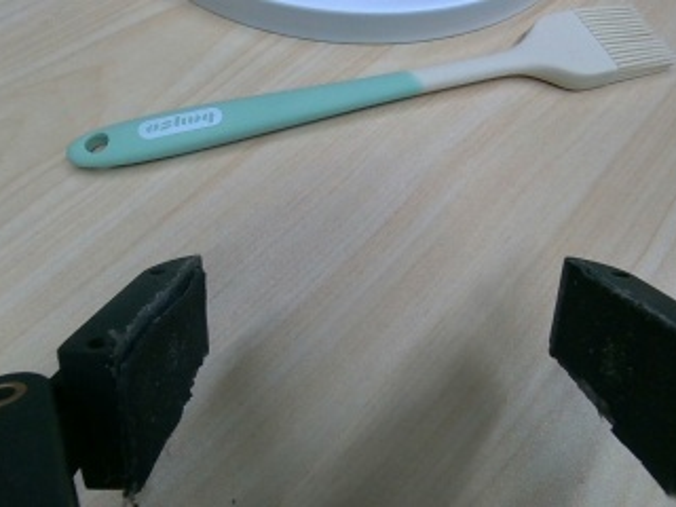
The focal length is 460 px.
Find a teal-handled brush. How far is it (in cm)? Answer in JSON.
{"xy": [590, 47], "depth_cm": 15.5}
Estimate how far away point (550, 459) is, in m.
0.11
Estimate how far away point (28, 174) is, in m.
0.13
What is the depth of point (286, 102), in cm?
14.1
